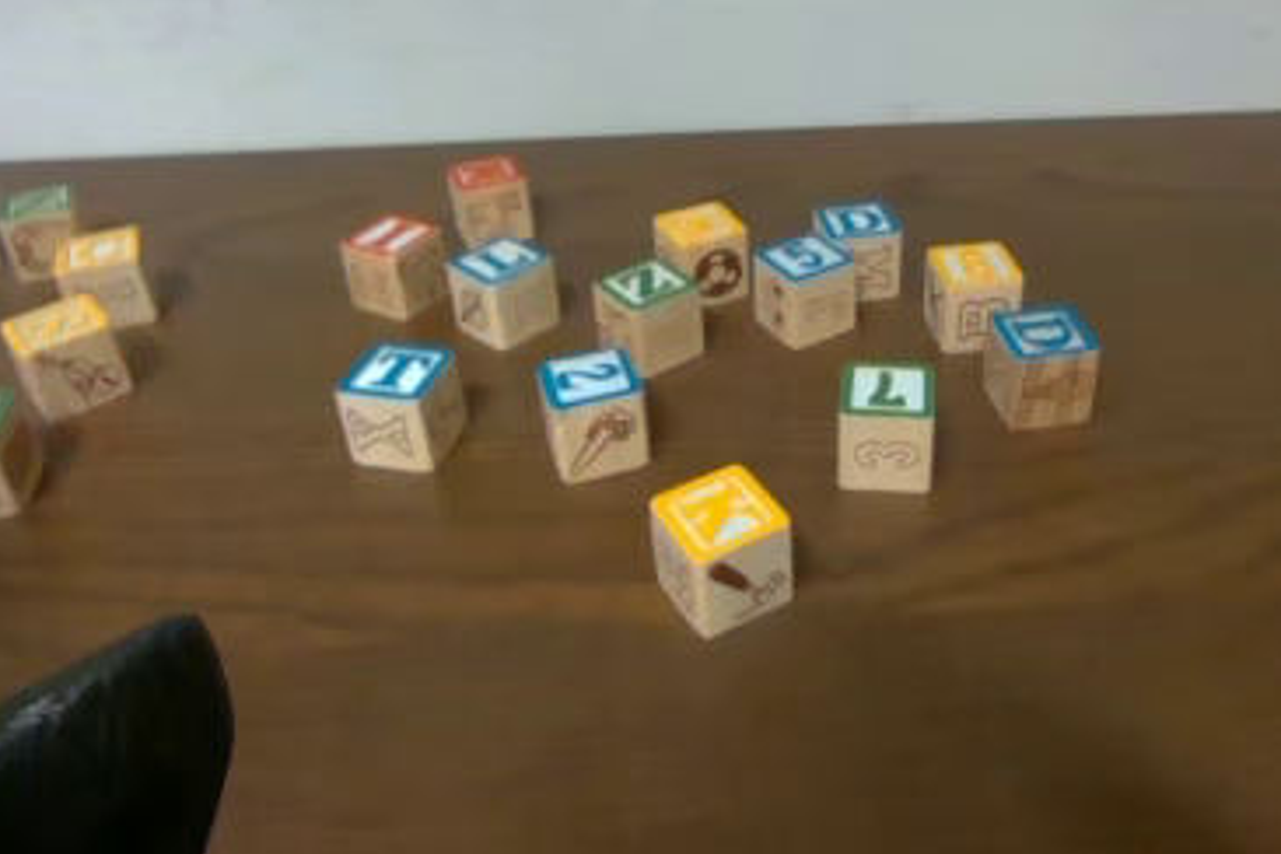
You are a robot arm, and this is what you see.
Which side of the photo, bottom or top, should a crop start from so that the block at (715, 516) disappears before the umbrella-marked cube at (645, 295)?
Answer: Bottom.
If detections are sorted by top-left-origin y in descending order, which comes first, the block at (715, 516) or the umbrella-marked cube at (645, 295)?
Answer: The block.
